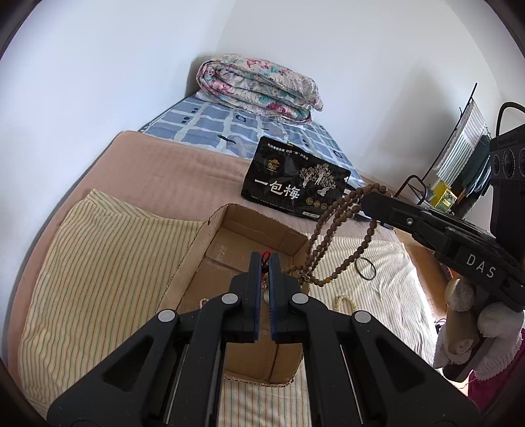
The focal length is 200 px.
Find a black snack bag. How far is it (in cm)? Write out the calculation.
Pixel: (295, 184)
Edges: (287, 213), (307, 152)
Span in the image = √((307 − 287)² + (213 − 152)²) = 64 px
True span ≈ 15.2 cm
Depth = focal length × true span ÷ span in the image = 200 × 15.2 ÷ 64 = 47.5 cm
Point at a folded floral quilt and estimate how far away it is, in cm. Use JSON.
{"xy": [259, 85], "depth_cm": 97.8}
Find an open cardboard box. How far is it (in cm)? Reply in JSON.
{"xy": [210, 236], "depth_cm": 33.6}
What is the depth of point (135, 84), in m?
0.429
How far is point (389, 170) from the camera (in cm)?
190.4
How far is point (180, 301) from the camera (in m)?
0.248
